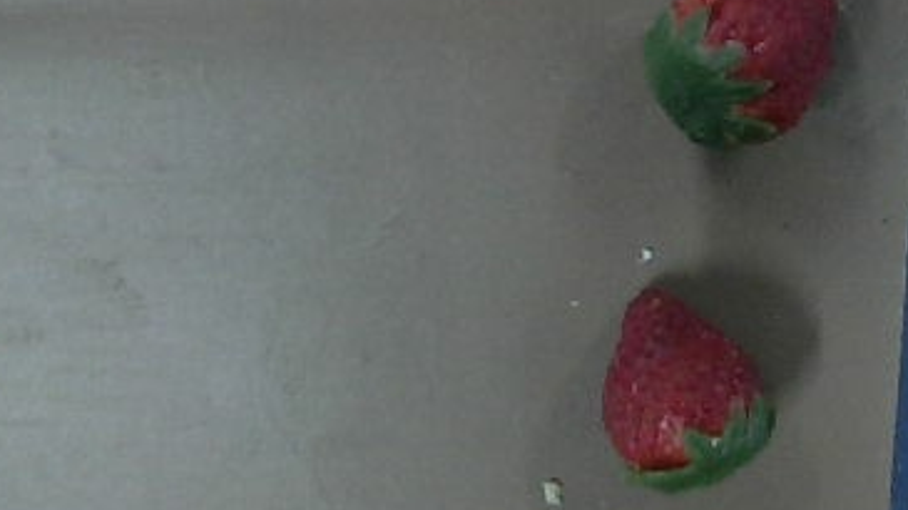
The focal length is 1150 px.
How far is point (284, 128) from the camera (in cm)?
22.2
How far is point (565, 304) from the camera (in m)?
0.234
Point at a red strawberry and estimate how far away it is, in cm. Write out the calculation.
Position in the image: (690, 421)
Edge pixels: (618, 344), (739, 466)
Span in the image = √((739 - 618)² + (466 - 344)²) = 172 px
Real span ≈ 3.2 cm
Depth = focal length · real span / span in the image = 1150 · 3.2 / 172 = 21.4 cm
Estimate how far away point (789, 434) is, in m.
0.243
